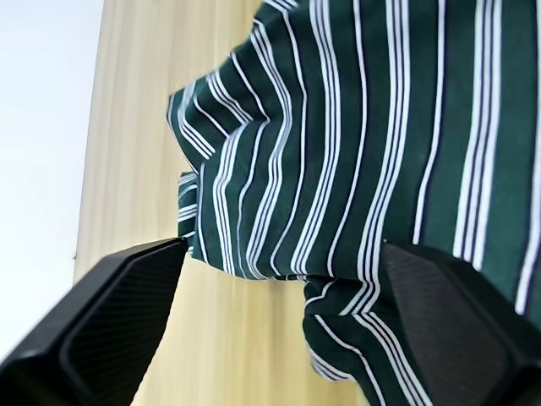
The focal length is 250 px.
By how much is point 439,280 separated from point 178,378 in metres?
0.28

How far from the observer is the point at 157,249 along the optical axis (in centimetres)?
7.7

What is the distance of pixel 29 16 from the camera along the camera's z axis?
22.88 inches

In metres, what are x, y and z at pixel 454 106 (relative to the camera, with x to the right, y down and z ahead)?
(0.086, -0.054, 0.122)

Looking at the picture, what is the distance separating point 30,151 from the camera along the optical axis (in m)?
0.59

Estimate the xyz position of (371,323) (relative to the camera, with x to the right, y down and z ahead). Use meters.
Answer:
(0.050, 0.053, 0.132)

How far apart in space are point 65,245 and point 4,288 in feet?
0.47

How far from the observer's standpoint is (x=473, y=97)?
0.12 metres

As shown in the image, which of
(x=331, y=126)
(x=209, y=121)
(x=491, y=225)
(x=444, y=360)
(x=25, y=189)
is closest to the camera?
(x=444, y=360)

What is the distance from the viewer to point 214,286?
239 mm

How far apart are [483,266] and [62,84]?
0.89 meters

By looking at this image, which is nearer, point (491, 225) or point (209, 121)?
point (491, 225)

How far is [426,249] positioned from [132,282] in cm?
8.2

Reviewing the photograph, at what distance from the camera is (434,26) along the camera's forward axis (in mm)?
126

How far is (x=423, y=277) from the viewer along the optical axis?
0.231 ft

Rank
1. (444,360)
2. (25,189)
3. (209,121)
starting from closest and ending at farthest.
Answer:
(444,360), (209,121), (25,189)

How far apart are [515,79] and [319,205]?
0.342 feet

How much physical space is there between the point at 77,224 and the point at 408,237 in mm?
784

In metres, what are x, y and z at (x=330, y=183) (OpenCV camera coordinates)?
(0.033, -0.021, 0.152)

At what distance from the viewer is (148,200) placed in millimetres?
364

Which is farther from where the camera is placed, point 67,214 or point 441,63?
point 67,214

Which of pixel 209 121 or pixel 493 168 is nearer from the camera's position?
pixel 493 168

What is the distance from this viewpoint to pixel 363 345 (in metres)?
0.13
